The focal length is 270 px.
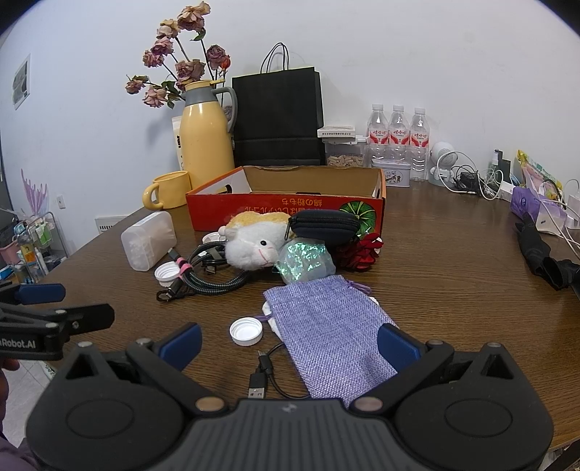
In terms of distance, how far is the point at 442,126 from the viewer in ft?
2.142

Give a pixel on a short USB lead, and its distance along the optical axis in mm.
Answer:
[261,377], 197 mm

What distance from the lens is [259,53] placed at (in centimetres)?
66.6

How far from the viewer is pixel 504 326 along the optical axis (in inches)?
8.51

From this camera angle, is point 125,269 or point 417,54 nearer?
point 125,269

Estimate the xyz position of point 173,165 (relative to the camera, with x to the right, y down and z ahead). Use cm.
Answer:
(-45.8, -37.3, 93.7)

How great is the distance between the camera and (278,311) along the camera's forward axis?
0.243 m

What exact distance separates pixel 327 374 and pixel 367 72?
807 millimetres

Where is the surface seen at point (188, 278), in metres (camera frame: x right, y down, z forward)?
(-0.123, 0.020, 0.308)

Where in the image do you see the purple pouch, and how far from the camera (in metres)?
[326,326], 0.229 metres

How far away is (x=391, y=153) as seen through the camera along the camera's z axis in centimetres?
70.0

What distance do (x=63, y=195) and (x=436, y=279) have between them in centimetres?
185.6

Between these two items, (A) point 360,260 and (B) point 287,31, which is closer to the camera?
(A) point 360,260

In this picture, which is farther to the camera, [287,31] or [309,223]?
[287,31]

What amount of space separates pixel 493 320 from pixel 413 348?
0.216 m

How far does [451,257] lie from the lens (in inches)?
13.56

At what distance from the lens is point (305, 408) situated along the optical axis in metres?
0.055

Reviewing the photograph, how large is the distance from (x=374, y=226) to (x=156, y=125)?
37.14 inches

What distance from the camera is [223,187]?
54.3cm
